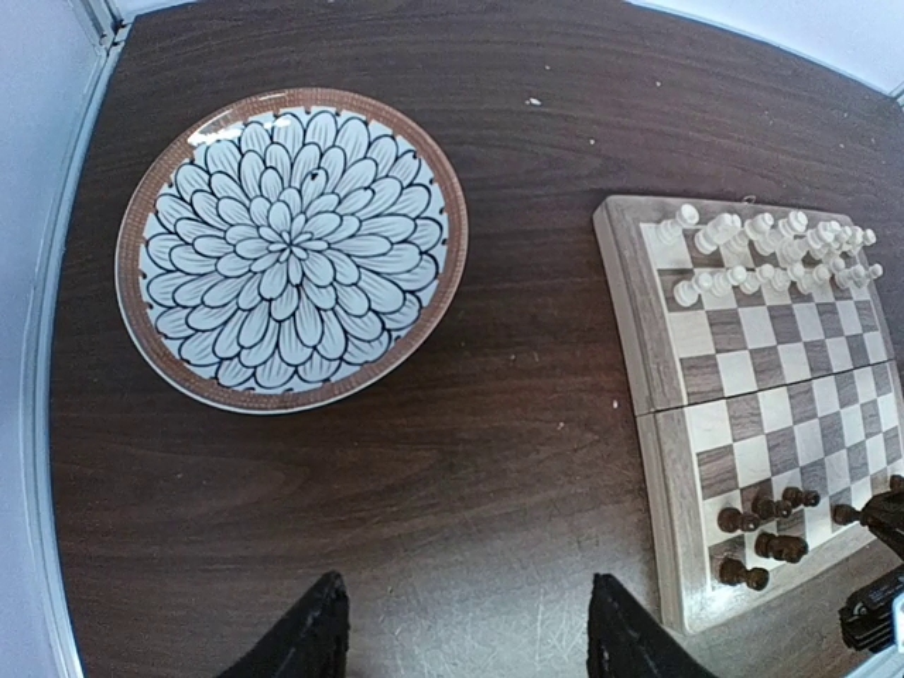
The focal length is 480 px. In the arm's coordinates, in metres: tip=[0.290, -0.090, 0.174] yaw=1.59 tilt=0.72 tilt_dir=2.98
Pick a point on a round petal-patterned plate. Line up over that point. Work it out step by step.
Round petal-patterned plate: pixel (293, 246)
Going straight down, the gripper lands at: (423, 530)
Gap right in the picture ≈ -0.084 m
Gap up in the picture ≈ 0.160 m
Picture right, in the arm's axes = (cos(yaw), sin(yaw)) = (cos(1.59), sin(1.59)) = (-0.019, 1.000)
Picture up, in the arm's axes = (-sin(yaw), cos(yaw)) = (-1.000, -0.019)
Move = gap right × picture right + gap up × picture up = -0.084 × (-0.019, 1.000) + 0.160 × (-1.000, -0.019) = (-0.158, -0.087) m
Goal = tip + move = (0.290, -0.090) + (-0.158, -0.087) = (0.132, -0.177) m
Length of the move = √((-0.158)² + (-0.087)²) = 0.180 m
Lined up before the move (within 0.02 m)? 0.180 ≥ 0.02, so no
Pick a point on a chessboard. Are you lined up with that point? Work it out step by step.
Chessboard: pixel (767, 387)
Going straight down, the gripper lands at: (423, 530)
Gap right in the picture ≈ 0.227 m
Gap up in the picture ≈ 0.081 m
Picture right, in the arm's axes = (cos(yaw), sin(yaw)) = (cos(1.59), sin(1.59)) = (-0.019, 1.000)
Picture up, in the arm's axes = (-sin(yaw), cos(yaw)) = (-1.000, -0.019)
Move = gap right × picture right + gap up × picture up = 0.227 × (-0.019, 1.000) + 0.081 × (-1.000, -0.019) = (-0.085, 0.225) m
Goal = tip + move = (0.290, -0.090) + (-0.085, 0.225) = (0.205, 0.135) m
Length of the move = √((-0.085)² + 0.225²) = 0.241 m
Lined up (within 0.02 m)? 0.241 ≥ 0.02, so no
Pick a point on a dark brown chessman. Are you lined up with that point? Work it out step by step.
Dark brown chessman: pixel (732, 572)
Going straight down, the gripper lands at: (423, 530)
Gap right in the picture ≈ 0.183 m
Gap up in the picture ≈ -0.037 m
Picture right, in the arm's axes = (cos(yaw), sin(yaw)) = (cos(1.59), sin(1.59)) = (-0.019, 1.000)
Picture up, in the arm's axes = (-sin(yaw), cos(yaw)) = (-1.000, -0.019)
Move = gap right × picture right + gap up × picture up = 0.183 × (-0.019, 1.000) + (-0.037) × (-1.000, -0.019) = (0.034, 0.184) m
Goal = tip + move = (0.290, -0.090) + (0.034, 0.184) = (0.324, 0.094) m
Length of the move = √(0.034² + 0.184²) = 0.187 m
Lined up (within 0.02 m)? 0.187 ≥ 0.02, so no
